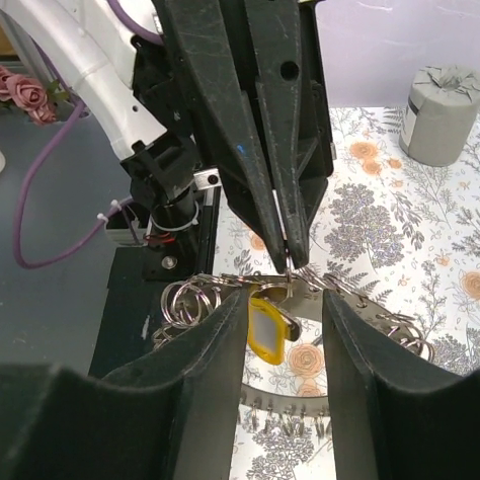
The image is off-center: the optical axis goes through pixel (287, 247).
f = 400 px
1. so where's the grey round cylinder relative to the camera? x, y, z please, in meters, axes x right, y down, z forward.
(0.219, -0.210, 0.547)
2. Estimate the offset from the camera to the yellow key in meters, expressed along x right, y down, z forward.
(-0.008, 0.034, 0.167)
